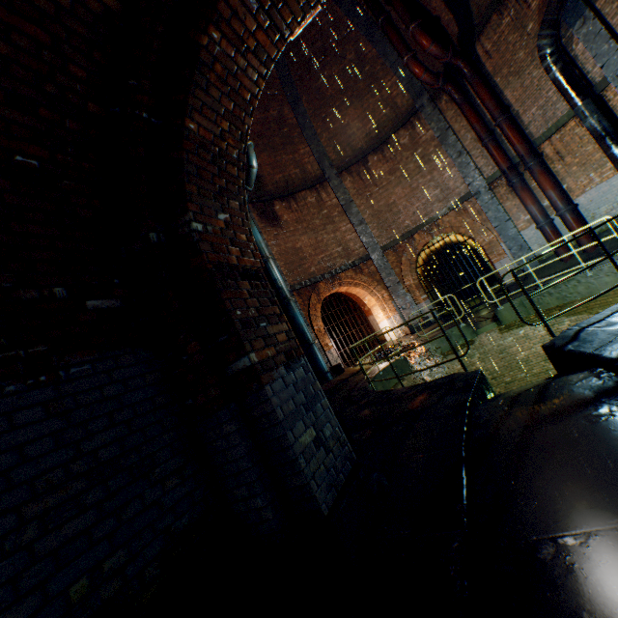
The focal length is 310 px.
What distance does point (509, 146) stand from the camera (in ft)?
41.7

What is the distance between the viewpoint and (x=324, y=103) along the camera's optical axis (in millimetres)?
16531

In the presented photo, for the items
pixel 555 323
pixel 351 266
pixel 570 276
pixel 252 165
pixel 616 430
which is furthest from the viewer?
pixel 351 266

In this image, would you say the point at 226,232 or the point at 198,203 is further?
the point at 226,232

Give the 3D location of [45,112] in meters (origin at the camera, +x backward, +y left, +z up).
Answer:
(-2.19, 1.86, 1.39)

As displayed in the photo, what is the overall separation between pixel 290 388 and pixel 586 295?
36.0ft

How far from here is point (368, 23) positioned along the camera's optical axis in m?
14.3

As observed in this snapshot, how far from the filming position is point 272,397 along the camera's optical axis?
92.7 inches

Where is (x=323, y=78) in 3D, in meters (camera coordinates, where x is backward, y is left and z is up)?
(-16.06, -0.73, 11.97)

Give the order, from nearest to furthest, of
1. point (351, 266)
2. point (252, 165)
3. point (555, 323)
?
point (555, 323), point (252, 165), point (351, 266)

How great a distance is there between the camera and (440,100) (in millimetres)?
14180

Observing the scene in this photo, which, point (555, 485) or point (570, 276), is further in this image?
point (570, 276)

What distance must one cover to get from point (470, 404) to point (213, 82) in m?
4.71

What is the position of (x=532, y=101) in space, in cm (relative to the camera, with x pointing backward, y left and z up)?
(-1152, -833, 772)

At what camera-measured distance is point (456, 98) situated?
13164 millimetres

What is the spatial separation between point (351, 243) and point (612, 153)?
9979 mm

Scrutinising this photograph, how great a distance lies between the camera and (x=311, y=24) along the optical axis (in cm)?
1488

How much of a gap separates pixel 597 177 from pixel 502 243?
12.5ft

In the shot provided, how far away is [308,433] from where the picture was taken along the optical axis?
251cm

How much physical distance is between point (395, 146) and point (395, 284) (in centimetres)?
710

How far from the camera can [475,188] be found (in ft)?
45.8

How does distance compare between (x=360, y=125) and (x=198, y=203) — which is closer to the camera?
(x=198, y=203)

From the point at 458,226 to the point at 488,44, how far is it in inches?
273
